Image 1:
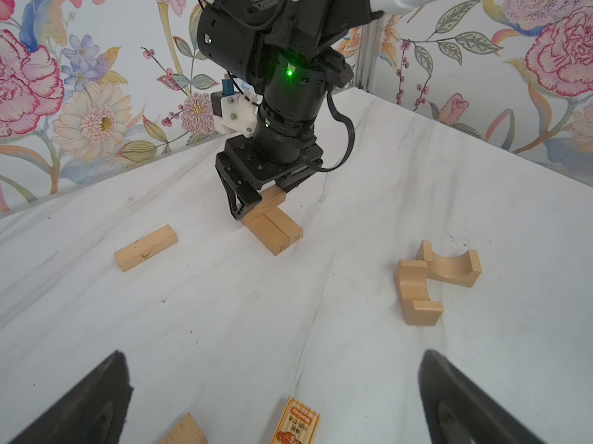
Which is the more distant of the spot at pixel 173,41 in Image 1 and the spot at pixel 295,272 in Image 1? the spot at pixel 173,41 in Image 1
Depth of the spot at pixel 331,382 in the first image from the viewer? 29.2 centimeters
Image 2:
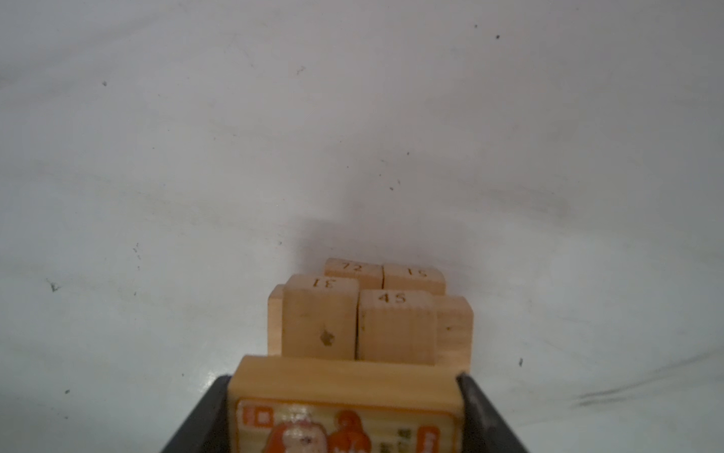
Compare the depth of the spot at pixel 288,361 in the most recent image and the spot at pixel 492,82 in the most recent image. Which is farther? the spot at pixel 492,82 in the most recent image
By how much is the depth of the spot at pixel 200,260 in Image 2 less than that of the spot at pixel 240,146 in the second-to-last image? 15.7 centimeters
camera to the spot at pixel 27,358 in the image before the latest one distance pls 29.1 centimeters
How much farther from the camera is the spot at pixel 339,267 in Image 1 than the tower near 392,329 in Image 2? 26.9 centimeters
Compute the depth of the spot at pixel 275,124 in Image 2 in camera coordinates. 14.2 centimeters
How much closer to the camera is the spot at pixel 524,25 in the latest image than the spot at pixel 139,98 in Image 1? 37.7 centimeters
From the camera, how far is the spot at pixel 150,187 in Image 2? 14.9 centimeters
